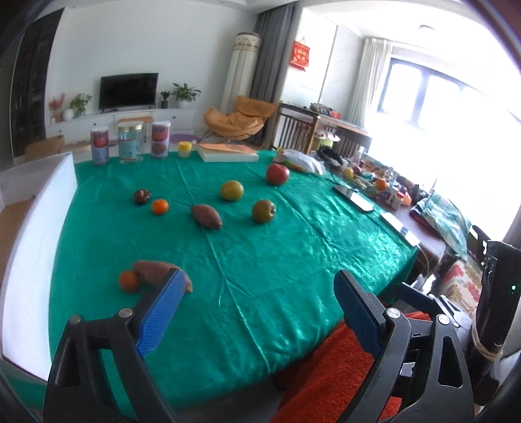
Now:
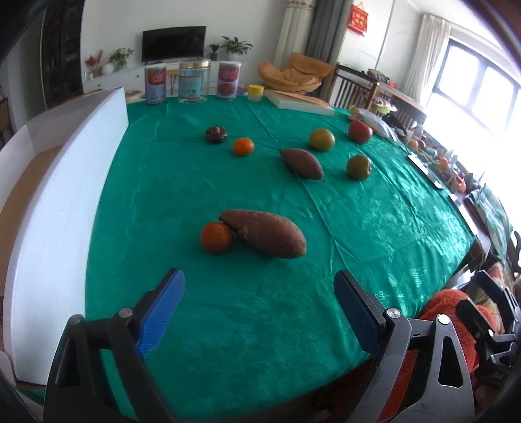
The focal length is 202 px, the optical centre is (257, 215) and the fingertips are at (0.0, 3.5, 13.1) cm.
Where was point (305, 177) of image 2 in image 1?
[208, 228]
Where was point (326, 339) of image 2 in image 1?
[211, 357]
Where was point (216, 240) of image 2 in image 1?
[128, 283]
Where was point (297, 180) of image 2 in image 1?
[201, 231]
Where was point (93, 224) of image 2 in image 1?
[52, 271]
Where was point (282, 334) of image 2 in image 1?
[175, 351]
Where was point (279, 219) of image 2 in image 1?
[169, 267]
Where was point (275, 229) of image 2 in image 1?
[164, 275]
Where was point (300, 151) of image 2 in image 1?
[203, 206]
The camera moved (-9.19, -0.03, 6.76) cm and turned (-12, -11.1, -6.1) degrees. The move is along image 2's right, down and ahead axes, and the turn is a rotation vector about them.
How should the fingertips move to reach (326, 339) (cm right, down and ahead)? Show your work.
In image 1: (211, 357)
Lens distortion: too large to triangulate
Depth by eye: about 15.5 cm
Right of the camera: about 6.4 cm
Down from the camera: about 11.6 cm
Offset = (right, down, depth) - fingertips = (6.4, 11.6, 15.5) - (0.0, 3.5, 13.1) = (6.4, 8.1, 2.4) cm
Is that point where the fingertips would close? no
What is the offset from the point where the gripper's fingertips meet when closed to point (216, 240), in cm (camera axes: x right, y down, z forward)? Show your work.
In image 1: (128, 283)
Lens distortion: too large to triangulate
Depth by eye: about 18.7 cm
Right of the camera = (x - centre x) * depth / focal length = (216 - 257) * 18.7 / 202 = -3.8 cm
Down from the camera = (y - centre y) * depth / focal length = (240 - 215) * 18.7 / 202 = 2.3 cm
Offset = (right, down, depth) - fingertips = (-3.8, 2.3, 18.7) - (0.0, 3.5, 13.1) = (-3.8, -1.2, 5.6) cm
Is that point where the fingertips would close? no
